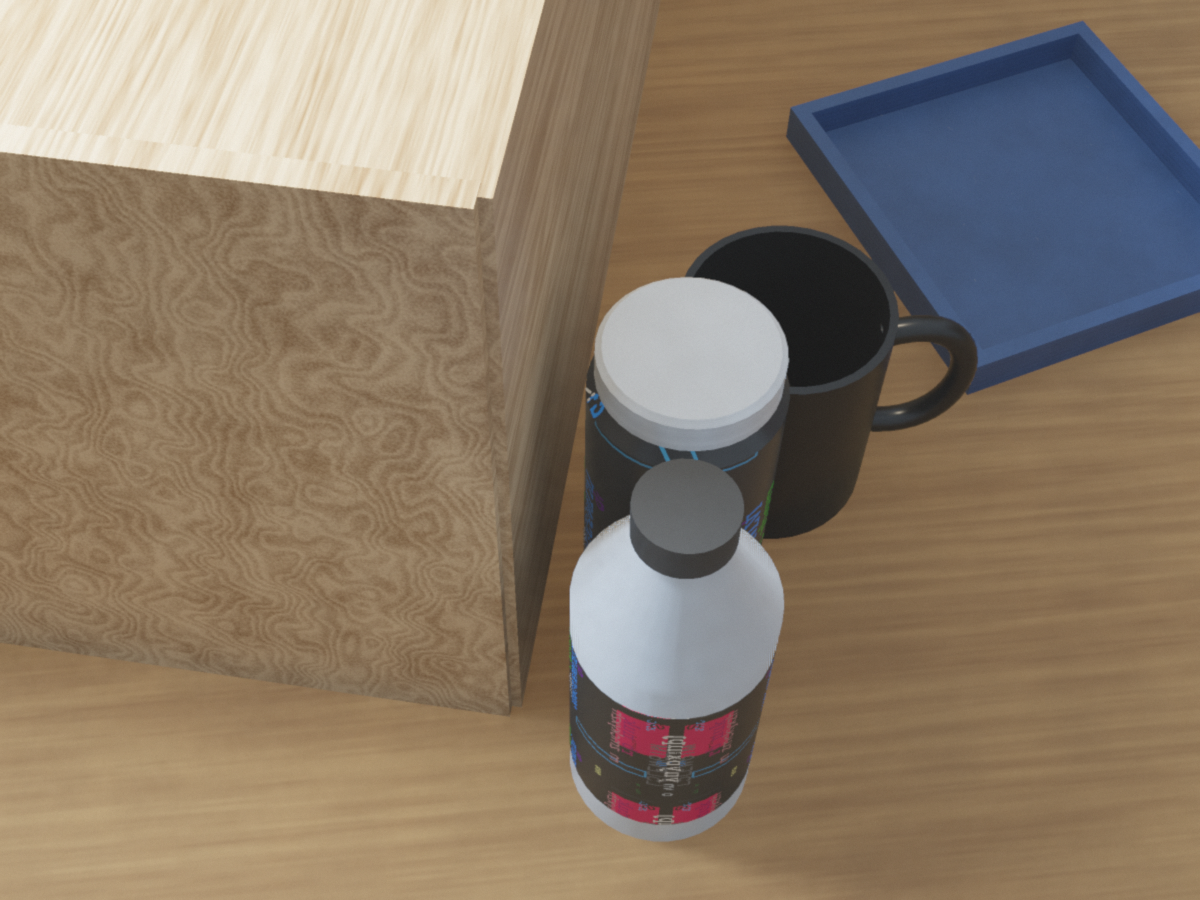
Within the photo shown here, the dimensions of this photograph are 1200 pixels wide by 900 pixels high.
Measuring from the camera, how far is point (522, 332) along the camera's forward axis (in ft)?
1.389

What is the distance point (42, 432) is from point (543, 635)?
0.201m

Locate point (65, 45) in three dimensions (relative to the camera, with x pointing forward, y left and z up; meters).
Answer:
(0.371, 0.127, 0.096)

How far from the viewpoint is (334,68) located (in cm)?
36.7

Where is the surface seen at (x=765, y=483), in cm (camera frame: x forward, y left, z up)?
(49.5, -5.2, -1.1)

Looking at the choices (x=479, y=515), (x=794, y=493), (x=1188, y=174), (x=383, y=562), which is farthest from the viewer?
(x=1188, y=174)

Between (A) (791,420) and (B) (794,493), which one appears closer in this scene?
(A) (791,420)

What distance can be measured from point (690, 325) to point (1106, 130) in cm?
34.3

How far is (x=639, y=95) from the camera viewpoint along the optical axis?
72.1 centimetres

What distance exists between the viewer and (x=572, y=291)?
0.539 metres

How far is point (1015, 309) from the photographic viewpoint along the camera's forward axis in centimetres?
66.0

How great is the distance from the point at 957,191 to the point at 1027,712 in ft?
0.830

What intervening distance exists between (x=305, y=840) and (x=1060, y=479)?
317 millimetres

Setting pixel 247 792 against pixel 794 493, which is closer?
pixel 247 792

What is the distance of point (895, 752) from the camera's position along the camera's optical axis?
21.52 inches

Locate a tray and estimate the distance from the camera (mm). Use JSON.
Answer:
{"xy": [1017, 197], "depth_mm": 697}

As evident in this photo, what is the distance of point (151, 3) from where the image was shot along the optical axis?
38.0 cm

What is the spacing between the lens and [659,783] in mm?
486
